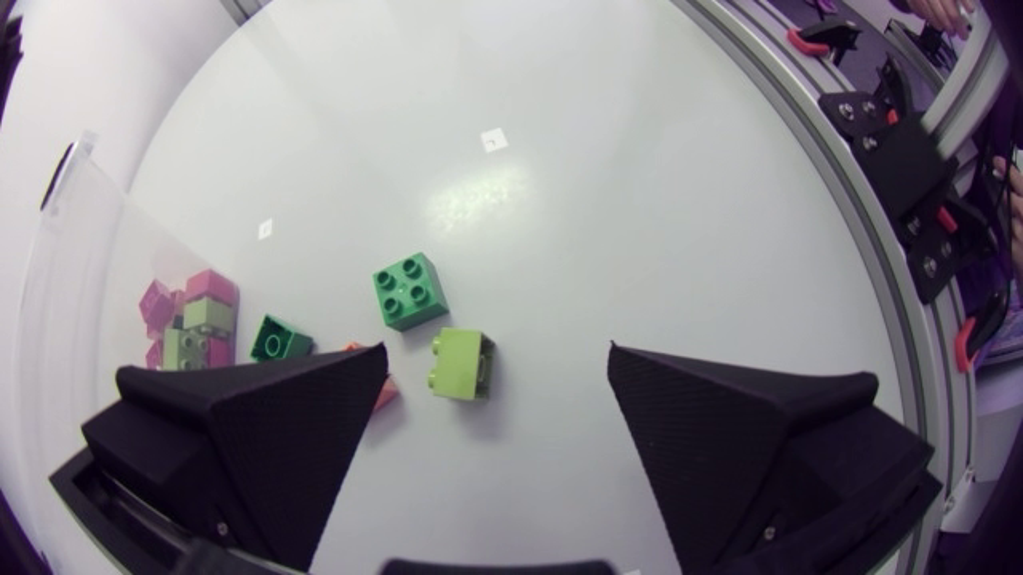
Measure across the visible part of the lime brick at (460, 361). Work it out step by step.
Physical span ≈ 3.2 cm
Endpoints: (455, 400), (465, 329)
Span in the image = √((465 - 455)² + (400 - 329)²) = 72 px
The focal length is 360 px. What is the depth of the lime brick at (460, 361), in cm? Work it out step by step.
Distance = focal length × physical span / span in the image = 360 × 3.2 / 72 = 16.0 cm
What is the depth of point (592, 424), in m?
0.161
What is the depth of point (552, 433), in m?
0.163
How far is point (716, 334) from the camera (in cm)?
16.3
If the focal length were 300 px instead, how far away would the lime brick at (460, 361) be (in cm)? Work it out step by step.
Distance = focal length × physical span / span in the image = 300 × 3.2 / 72 = 13.3 cm
